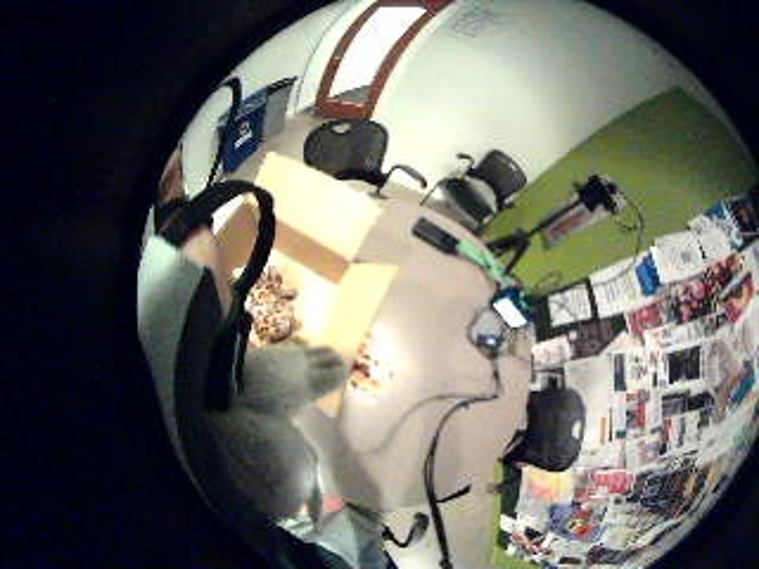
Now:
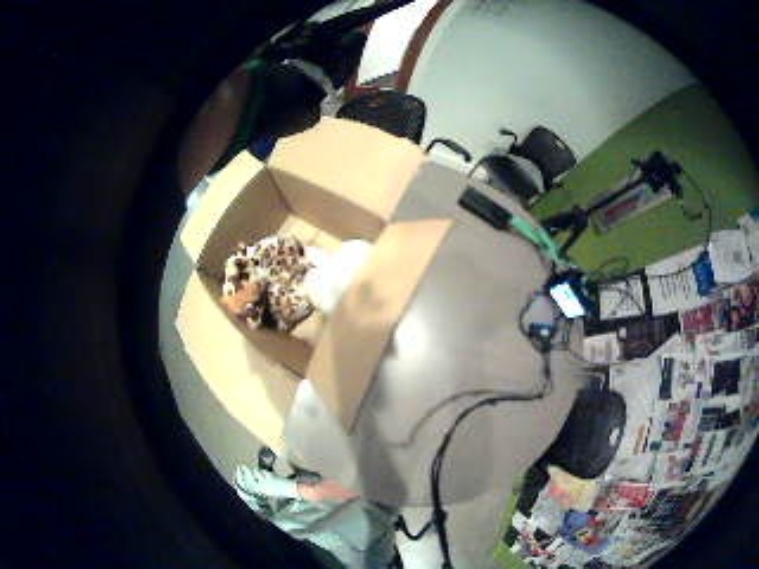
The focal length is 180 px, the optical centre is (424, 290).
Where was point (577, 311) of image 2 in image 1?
[519, 321]
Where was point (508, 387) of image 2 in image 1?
[463, 392]
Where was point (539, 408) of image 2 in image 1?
[492, 409]
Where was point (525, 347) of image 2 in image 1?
[475, 355]
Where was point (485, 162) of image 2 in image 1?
[442, 184]
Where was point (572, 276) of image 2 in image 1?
[512, 292]
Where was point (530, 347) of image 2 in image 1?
[479, 355]
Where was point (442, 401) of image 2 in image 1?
[407, 409]
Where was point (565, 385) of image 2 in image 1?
[514, 386]
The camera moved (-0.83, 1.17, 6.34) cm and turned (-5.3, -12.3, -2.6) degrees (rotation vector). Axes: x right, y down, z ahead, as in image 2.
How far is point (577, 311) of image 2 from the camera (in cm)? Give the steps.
Same point in image 1: (519, 321)
Lens distortion: too large to triangulate
Depth ≈ 38.5 cm
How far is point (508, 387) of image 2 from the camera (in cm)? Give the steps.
Same point in image 1: (463, 392)
Lens distortion: too large to triangulate
Depth ≈ 36.5 cm
